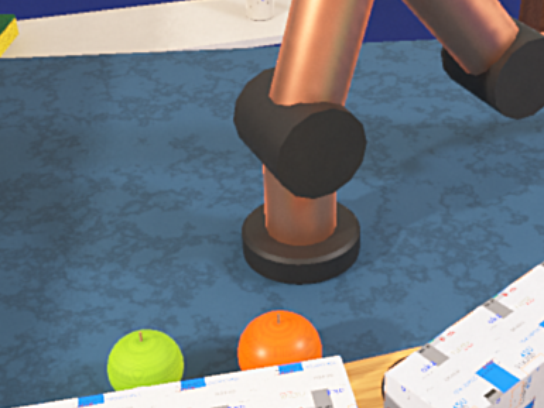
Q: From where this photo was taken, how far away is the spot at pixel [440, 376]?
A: 55.5 cm or so.
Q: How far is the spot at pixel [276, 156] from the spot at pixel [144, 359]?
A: About 22.8 cm apart.
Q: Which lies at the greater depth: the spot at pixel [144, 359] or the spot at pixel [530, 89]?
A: The spot at pixel [530, 89] is farther.
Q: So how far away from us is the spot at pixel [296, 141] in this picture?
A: I'd say 86.2 cm.
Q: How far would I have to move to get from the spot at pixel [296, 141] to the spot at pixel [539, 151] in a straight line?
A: Around 45.4 cm.
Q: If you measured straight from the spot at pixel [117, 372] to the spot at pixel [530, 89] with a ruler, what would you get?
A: Close to 55.7 cm.
